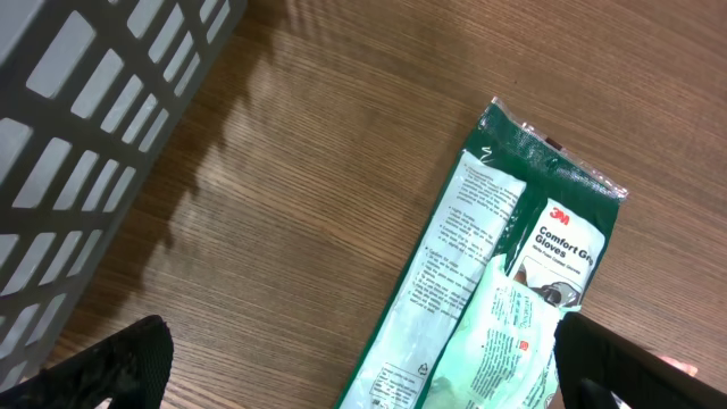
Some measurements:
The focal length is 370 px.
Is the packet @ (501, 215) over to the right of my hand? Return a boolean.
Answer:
True
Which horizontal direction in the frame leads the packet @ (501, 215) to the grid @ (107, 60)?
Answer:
Left.
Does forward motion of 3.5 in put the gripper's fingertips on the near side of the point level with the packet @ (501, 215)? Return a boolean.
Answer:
True
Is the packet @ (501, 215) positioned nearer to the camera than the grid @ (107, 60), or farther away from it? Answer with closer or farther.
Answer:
Farther.
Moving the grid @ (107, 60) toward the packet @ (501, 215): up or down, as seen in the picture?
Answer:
Down.
